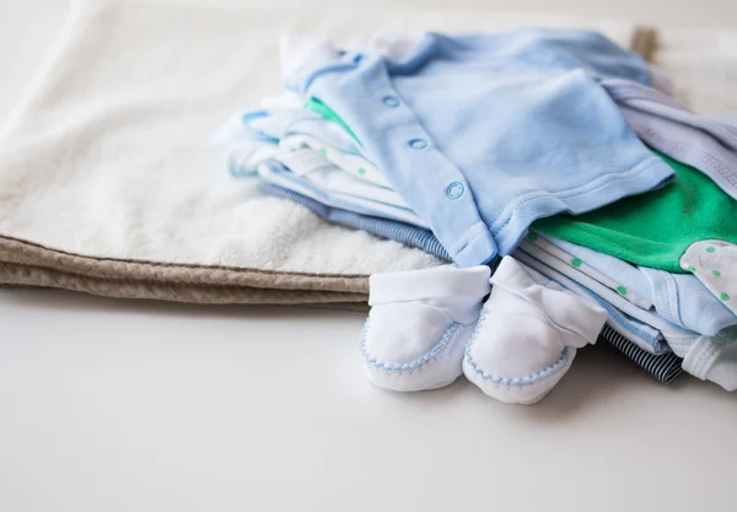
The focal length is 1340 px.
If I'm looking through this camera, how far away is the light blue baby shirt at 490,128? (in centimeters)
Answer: 73 cm.
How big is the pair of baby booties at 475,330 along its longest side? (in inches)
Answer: 4 in.
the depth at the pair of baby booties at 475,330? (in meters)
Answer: 0.65 m.
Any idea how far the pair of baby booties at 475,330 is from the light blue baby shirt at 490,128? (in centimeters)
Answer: 13 cm.
